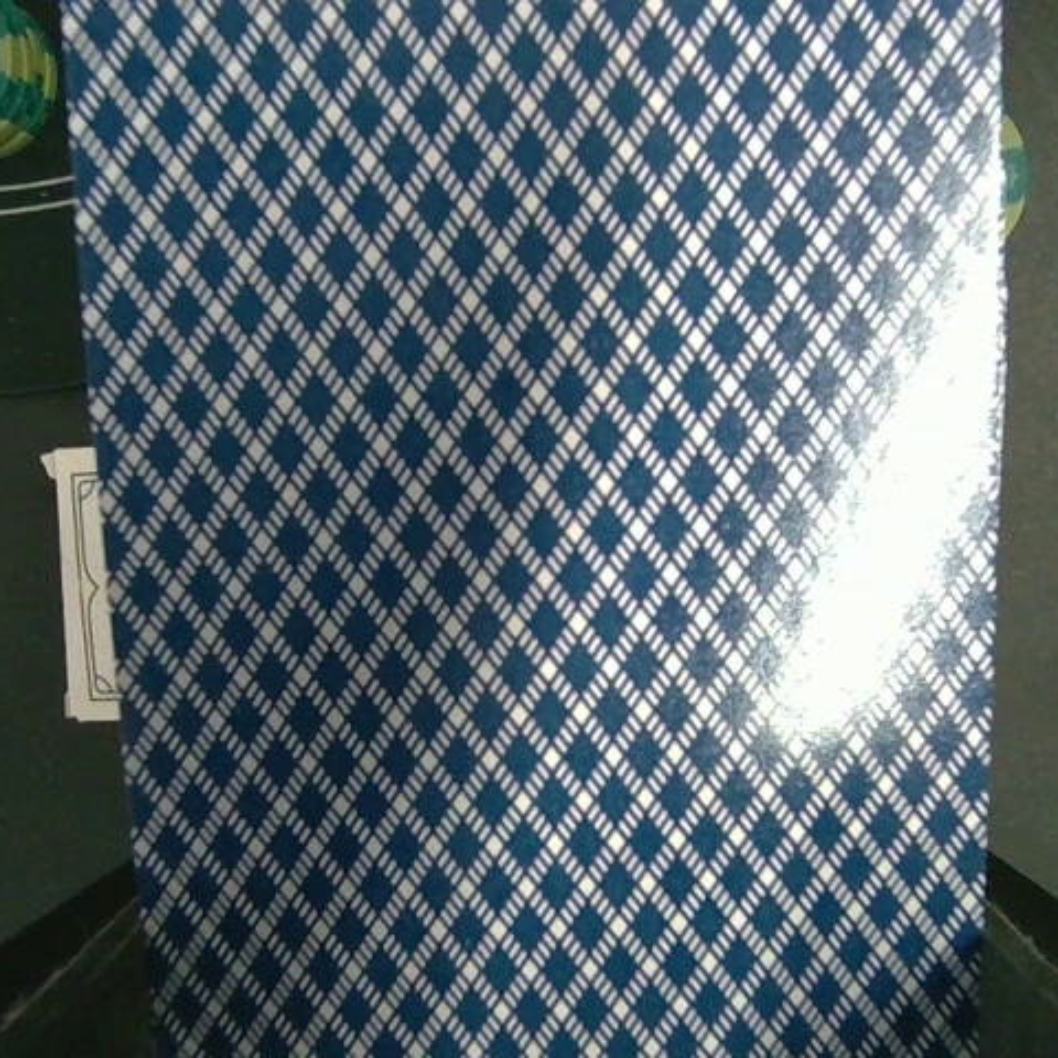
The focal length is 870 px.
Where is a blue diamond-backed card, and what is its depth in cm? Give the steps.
Pixel: (543, 340)
Edges: (106, 528), (992, 528)
Span in the image = 992 − 106 = 886 px
True span ≈ 6.4 cm
Depth = focal length × true span ÷ span in the image = 870 × 6.4 ÷ 886 = 6.3 cm
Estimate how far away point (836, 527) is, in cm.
6.2
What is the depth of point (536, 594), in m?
0.06
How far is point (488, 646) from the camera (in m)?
0.06
